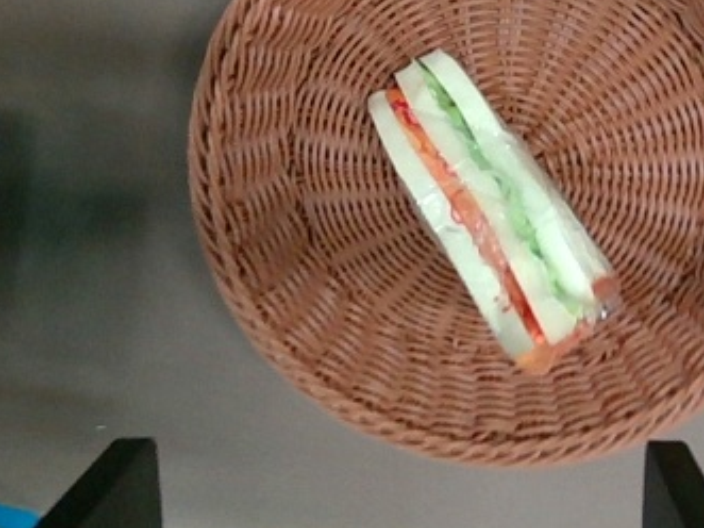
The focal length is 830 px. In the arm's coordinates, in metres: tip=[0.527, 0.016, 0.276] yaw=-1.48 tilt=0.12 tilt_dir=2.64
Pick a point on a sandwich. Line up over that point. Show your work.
Sandwich: pixel (494, 209)
Where the gripper would land: (468, 191)
Offset right in the picture ≈ 0.011 m
Offset up in the picture ≈ -0.005 m
Picture right, in the arm's axes = (cos(yaw), sin(yaw)) = (cos(-1.48), sin(-1.48)) = (0.091, -0.996)
Picture up, in the arm's axes = (-sin(yaw), cos(yaw)) = (0.996, 0.091)
Move = offset right × picture right + offset up × picture up = 0.011 × (0.091, -0.996) + (-0.005) × (0.996, 0.091) = (-0.004, -0.011) m
Target = tip + move = (0.527, 0.016) + (-0.004, -0.011) = (0.523, 0.005) m
Length of the move = √((-0.004)² + (-0.011)²) = 0.012 m
Already lined up (within 0.02 m)? 0.012 < 0.02, so yes
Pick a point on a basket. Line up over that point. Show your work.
Basket: pixel (696, 50)
Where the gripper would land: (468, 191)
Offset right in the picture ≈ 0.106 m
Offset up in the picture ≈ 0.052 m
Picture right, in the arm's axes = (cos(yaw), sin(yaw)) = (cos(-1.48), sin(-1.48)) = (0.091, -0.996)
Picture up, in the arm's axes = (-sin(yaw), cos(yaw)) = (0.996, 0.091)
Move = offset right × picture right + offset up × picture up = 0.106 × (0.091, -0.996) + 0.052 × (0.996, 0.091) = (0.061, -0.101) m
Target = tip + move = (0.527, 0.016) + (0.061, -0.101) = (0.588, -0.085) m
Length of the move = √(0.061² + (-0.101)²) = 0.118 m
Already lined up (within 0.02 m)? 0.118 ≥ 0.02, so no
